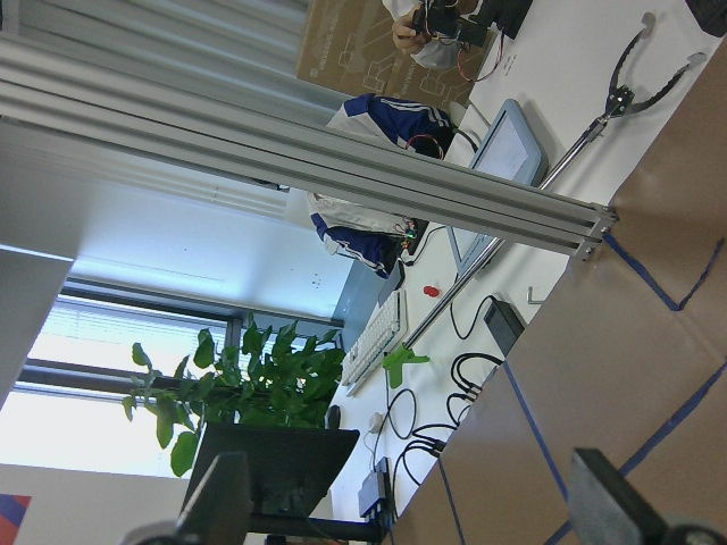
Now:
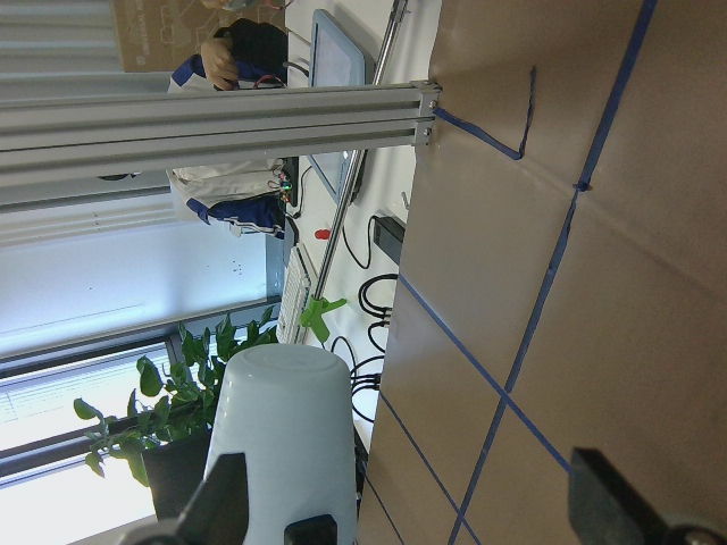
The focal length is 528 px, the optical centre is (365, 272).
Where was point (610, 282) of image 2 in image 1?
out of view
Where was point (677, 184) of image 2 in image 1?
out of view
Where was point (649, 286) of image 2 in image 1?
out of view
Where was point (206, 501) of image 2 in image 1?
on the gripper
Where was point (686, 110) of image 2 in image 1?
out of view
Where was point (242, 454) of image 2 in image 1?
on the gripper
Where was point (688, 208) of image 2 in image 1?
out of view
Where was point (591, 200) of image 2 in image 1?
out of view
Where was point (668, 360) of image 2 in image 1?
out of view
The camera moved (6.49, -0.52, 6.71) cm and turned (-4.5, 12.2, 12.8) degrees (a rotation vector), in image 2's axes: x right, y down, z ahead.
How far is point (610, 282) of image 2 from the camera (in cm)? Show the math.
Match in image 1: out of view, so can't triangulate
Depth ~ 42.2 cm
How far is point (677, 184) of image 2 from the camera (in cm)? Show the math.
Match in image 1: out of view, so can't triangulate
Depth ~ 35.7 cm
